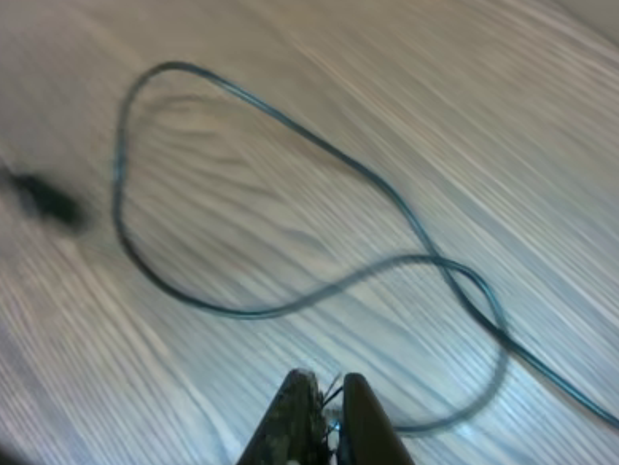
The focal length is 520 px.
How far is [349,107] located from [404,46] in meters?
0.065

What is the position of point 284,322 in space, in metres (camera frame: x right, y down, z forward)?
(-0.016, 0.057, 0.335)

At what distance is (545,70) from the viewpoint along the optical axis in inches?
14.14

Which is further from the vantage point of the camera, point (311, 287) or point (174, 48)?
point (174, 48)

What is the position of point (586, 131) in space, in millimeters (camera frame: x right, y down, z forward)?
(192, -70, 344)

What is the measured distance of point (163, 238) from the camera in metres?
0.359

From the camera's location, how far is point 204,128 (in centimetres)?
37.8

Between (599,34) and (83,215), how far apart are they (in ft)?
1.301

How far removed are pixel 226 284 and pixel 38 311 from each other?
0.420 feet

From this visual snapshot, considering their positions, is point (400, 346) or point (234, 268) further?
point (234, 268)

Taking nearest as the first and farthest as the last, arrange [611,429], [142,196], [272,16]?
[611,429]
[142,196]
[272,16]

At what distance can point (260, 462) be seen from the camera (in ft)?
0.212

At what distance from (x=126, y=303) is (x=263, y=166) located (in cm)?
12.9

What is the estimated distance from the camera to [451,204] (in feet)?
1.122

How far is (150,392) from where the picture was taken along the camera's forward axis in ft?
1.094

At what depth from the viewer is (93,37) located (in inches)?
16.16

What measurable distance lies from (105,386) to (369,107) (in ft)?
0.840

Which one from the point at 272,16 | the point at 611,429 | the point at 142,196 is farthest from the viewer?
the point at 272,16

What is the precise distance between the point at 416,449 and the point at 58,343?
0.238m

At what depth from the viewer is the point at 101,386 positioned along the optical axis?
1.109 feet

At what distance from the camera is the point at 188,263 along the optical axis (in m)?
0.353

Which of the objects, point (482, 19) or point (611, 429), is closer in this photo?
point (611, 429)

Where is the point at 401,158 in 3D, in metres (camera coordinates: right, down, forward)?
(0.064, -0.051, 0.354)
